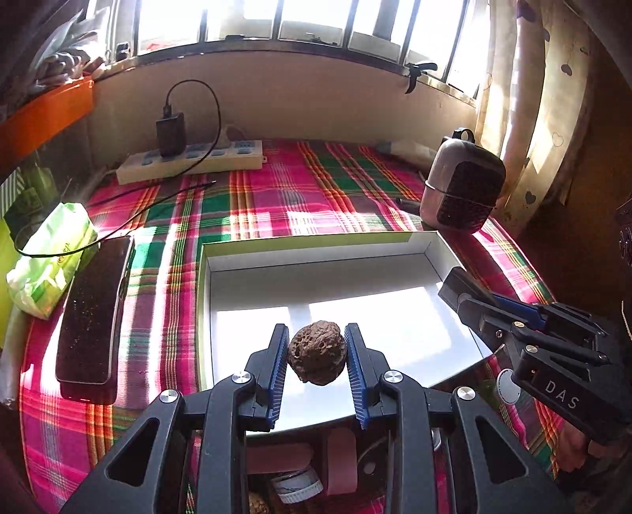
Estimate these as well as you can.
Prompt: Depth of the surface at column 419, row 118 minus depth of the shallow white box at pixel column 316, row 253? (in centimeters) Answer in a sentence.
Response: Relative to the camera, the surface at column 419, row 118 is deeper than the shallow white box at pixel column 316, row 253 by 24.5 centimetres.

Prompt: Depth of the charger at pixel column 172, row 135 minus depth of the brown wrinkled walnut at pixel column 317, row 353? (in centimeters) Answer in a sentence.
Response: Relative to the camera, the charger at pixel column 172, row 135 is deeper than the brown wrinkled walnut at pixel column 317, row 353 by 19.0 centimetres.

Prompt: Depth of the surface at column 414, row 329 minus depth of the surface at column 301, row 388? (in centimeters) Answer in a sentence.
Response: Relative to the camera, the surface at column 414, row 329 is deeper than the surface at column 301, row 388 by 4.6 centimetres.

Prompt: Depth of the surface at column 409, row 250 minus depth of the surface at column 315, row 334? (in centimeters) Answer in a sentence.
Response: Relative to the camera, the surface at column 409, row 250 is deeper than the surface at column 315, row 334 by 15.3 centimetres.

Prompt: Depth of the surface at column 456, row 239 minus depth of the surface at column 461, row 362? (in centimeters) Answer in a sentence.
Response: Relative to the camera, the surface at column 456, row 239 is deeper than the surface at column 461, row 362 by 13.0 centimetres.

Prompt: Based on this photo, what's the distance between the shallow white box at pixel column 316, row 253 and the brown wrinkled walnut at pixel column 317, row 353? (in centimeters) Answer in a sentence.
Response: The Euclidean distance from the shallow white box at pixel column 316, row 253 to the brown wrinkled walnut at pixel column 317, row 353 measures 13.6 centimetres.

Prompt: What is the true 3D distance from the surface at column 419, row 118 to the surface at column 409, row 250? (in centimeters) Answer in a sentence.
Response: Going straight from the surface at column 419, row 118 to the surface at column 409, row 250 covers 43.2 centimetres.

